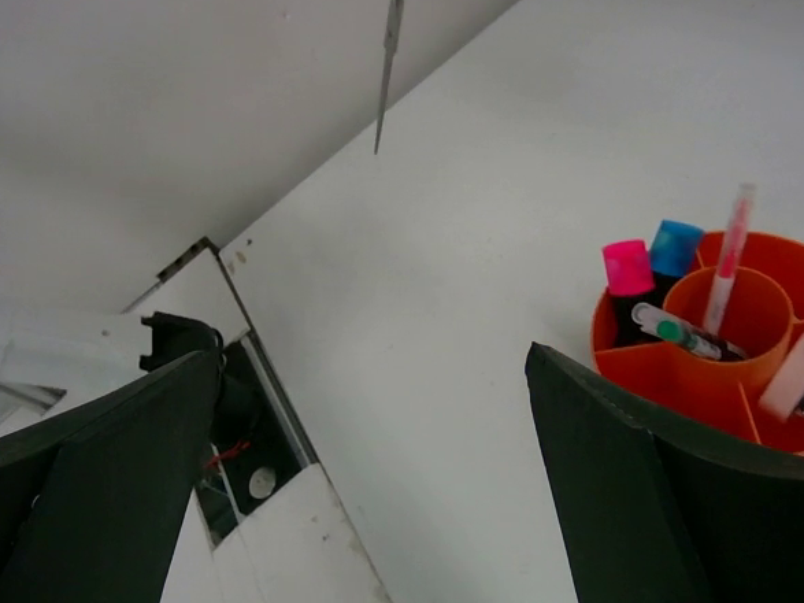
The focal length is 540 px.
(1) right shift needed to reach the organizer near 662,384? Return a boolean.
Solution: True
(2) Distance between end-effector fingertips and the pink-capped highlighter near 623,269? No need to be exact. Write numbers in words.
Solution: Twenty-five centimetres.
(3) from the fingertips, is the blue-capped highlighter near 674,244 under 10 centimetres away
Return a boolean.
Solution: False
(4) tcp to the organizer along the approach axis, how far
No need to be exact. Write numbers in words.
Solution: Nine centimetres.
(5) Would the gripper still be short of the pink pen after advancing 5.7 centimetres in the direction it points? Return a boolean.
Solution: True
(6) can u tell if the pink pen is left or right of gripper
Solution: Right.
